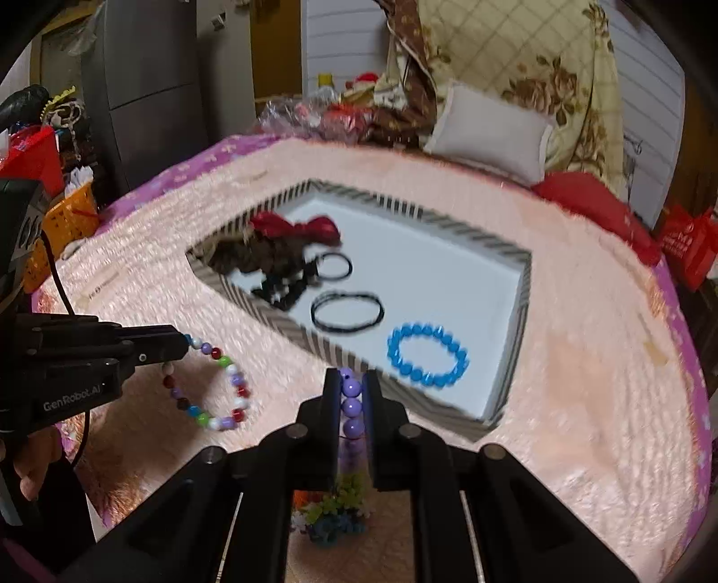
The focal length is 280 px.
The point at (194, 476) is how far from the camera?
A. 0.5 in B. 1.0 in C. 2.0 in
C.
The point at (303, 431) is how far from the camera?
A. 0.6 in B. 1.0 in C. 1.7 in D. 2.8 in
D.
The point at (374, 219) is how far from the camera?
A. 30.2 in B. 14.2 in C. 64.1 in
B.
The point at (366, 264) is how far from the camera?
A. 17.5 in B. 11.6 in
B.
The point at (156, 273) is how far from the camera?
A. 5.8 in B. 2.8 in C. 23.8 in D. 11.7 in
D.
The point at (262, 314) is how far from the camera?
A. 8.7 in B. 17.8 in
A.
